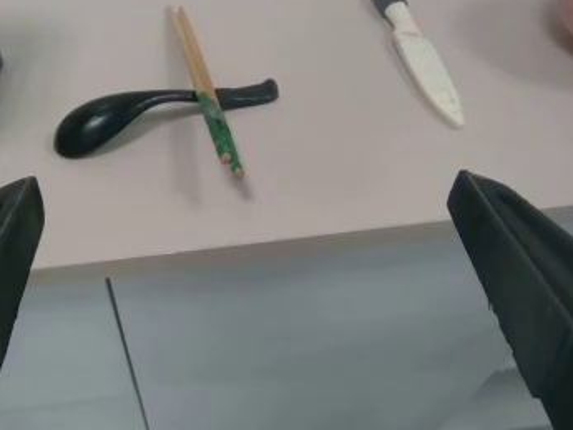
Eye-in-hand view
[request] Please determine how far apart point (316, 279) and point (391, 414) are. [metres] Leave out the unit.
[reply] 0.405
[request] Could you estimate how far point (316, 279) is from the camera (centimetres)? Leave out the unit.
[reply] 35.6
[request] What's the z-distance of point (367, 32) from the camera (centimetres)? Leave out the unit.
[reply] 45.3
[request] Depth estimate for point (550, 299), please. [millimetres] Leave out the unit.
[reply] 98
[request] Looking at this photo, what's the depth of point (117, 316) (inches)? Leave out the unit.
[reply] 13.5
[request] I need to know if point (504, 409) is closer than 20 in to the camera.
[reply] No.
